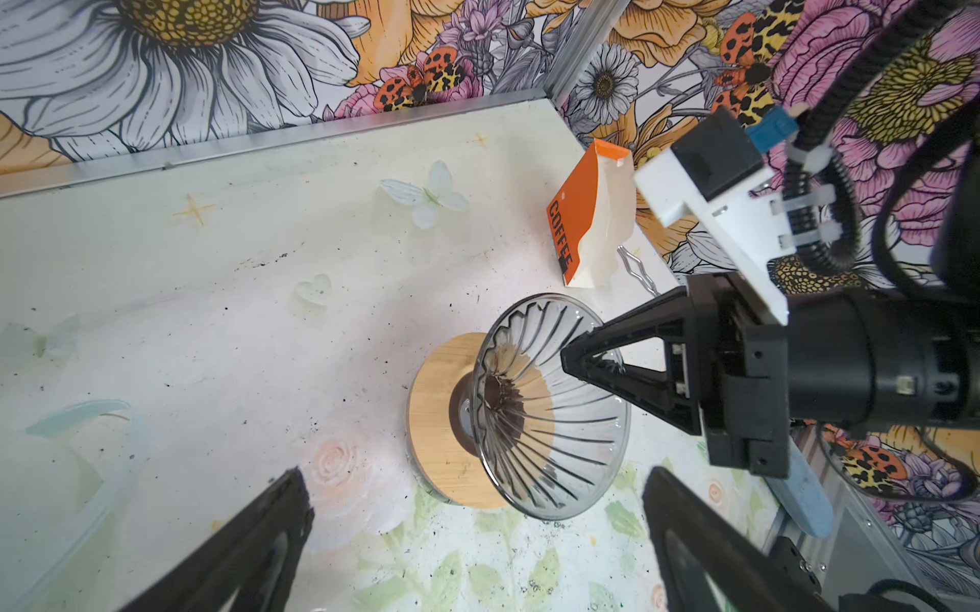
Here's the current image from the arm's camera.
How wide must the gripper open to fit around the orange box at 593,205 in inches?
4.6 inches

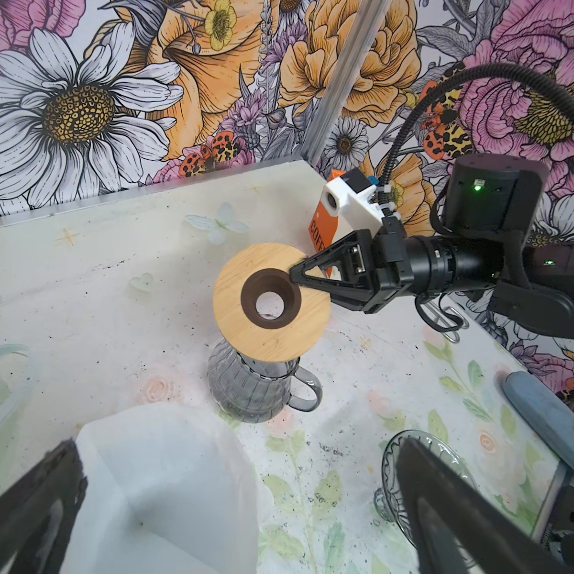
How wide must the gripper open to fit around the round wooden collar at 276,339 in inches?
3.6 inches

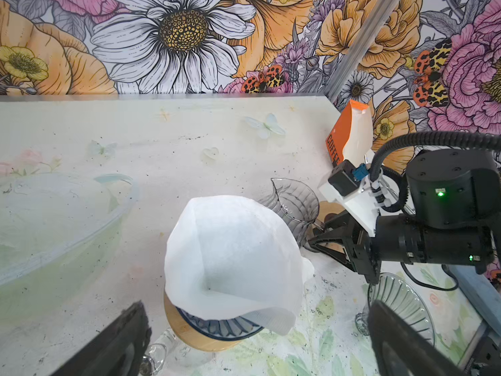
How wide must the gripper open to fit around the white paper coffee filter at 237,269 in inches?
4.4 inches

